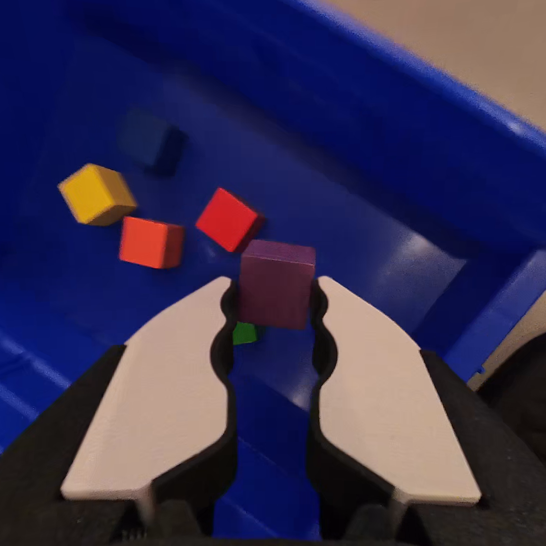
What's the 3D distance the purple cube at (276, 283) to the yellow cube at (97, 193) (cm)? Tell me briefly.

Close to 14.8 cm.

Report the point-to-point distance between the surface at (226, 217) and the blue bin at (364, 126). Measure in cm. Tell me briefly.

Somewhere around 8.3 cm.

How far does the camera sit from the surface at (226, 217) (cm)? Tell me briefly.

21.0 cm or so.

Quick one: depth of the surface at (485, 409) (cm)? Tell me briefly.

7.6 cm or so.

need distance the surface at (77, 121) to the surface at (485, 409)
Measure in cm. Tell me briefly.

approx 27.3 cm

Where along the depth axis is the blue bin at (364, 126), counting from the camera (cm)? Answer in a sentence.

That's 16.9 cm.

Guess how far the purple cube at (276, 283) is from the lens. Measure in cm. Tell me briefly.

Around 12.9 cm.

